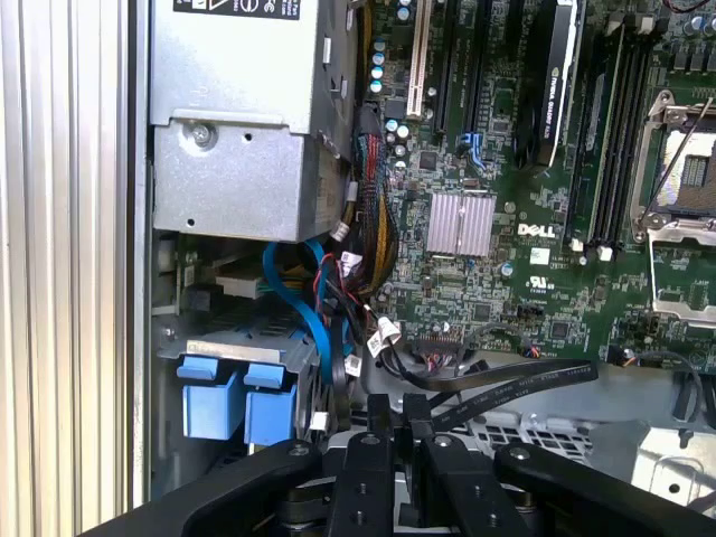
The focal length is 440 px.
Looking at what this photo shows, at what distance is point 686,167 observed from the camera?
0.30 meters

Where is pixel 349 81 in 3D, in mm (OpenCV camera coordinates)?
(-5, -116, 265)

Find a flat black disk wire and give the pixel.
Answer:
(515,384)

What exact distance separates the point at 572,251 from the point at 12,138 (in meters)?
0.44

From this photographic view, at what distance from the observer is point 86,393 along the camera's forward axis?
38.0cm

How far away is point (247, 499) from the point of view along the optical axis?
9.4 centimetres

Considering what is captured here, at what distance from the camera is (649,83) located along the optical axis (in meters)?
0.29

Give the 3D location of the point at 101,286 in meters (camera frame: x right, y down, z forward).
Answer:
(-0.214, 0.011, 0.365)

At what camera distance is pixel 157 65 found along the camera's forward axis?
0.568 ft

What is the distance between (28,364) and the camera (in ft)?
1.25

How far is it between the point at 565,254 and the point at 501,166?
0.08 m

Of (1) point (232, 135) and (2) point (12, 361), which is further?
(2) point (12, 361)

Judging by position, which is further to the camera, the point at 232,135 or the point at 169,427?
the point at 169,427

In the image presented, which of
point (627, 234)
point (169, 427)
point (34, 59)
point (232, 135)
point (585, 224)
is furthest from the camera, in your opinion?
point (34, 59)

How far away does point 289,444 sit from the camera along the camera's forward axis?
0.11 metres

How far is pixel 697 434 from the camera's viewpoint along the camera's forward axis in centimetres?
24.4

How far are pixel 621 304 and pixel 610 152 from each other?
0.11 metres

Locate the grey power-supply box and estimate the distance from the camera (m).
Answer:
(236, 112), 0.174 m

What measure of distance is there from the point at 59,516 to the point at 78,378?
135mm

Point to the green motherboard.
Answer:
[503,224]
